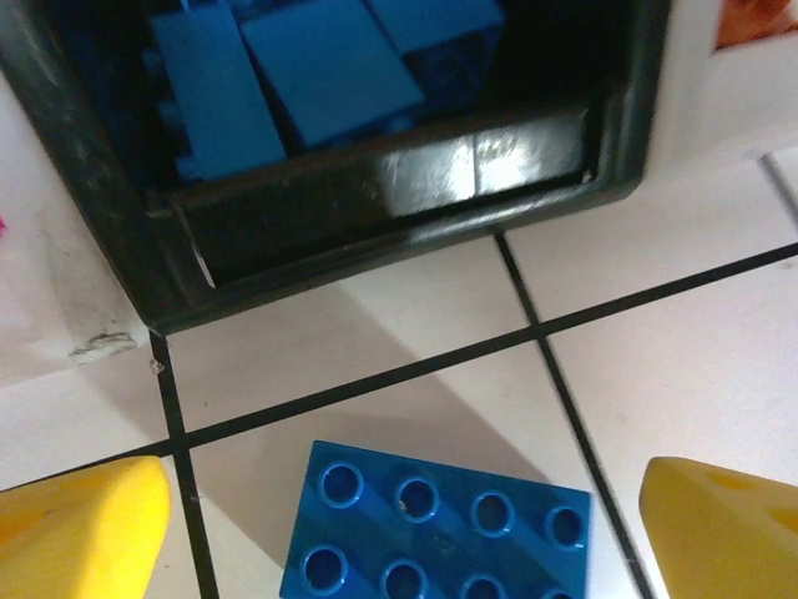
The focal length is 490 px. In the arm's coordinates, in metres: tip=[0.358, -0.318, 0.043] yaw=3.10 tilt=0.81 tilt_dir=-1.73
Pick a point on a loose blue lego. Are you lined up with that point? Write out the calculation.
Loose blue lego: at (437, 525)
Where the gripper would land if it went straight down: (396, 481)
Error right in the image ≈ 0.008 m
Error up in the image ≈ -0.009 m
Image right, in the arm's axes = (cos(yaw), sin(yaw)) = (cos(3.10), sin(3.10)) = (-0.999, 0.042)
Image up, in the arm's axes = (-sin(yaw), cos(yaw)) = (-0.042, -0.999)
Move = error right × image right + error up × image up = 0.008 × (-0.999, 0.042) + (-0.009) × (-0.042, -0.999) = (-0.008, 0.009) m
Target = tip + move = (0.358, -0.318) + (-0.008, 0.009) = (0.350, -0.309) m
Distance to move = √((-0.008)² + 0.009²) = 0.012 m
Lined up (within 0.02 m)? 0.012 < 0.02, so yes
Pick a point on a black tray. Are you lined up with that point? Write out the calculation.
Black tray: at (375, 187)
Where the gripper would land if it went straight down: (396, 481)
Error right in the image ≈ -0.007 m
Error up in the image ≈ 0.058 m
Image right, in the arm's axes = (cos(yaw), sin(yaw)) = (cos(3.10), sin(3.10)) = (-0.999, 0.042)
Image up, in the arm's axes = (-sin(yaw), cos(yaw)) = (-0.042, -0.999)
Move = error right × image right + error up × image up = -0.007 × (-0.999, 0.042) + 0.058 × (-0.042, -0.999) = (0.005, -0.058) m
Target = tip + move = (0.358, -0.318) + (0.005, -0.058) = (0.363, -0.376) m
Distance to move = √(0.005² + (-0.058)²) = 0.058 m
Lined up (within 0.02 m)? 0.058 ≥ 0.02, so no
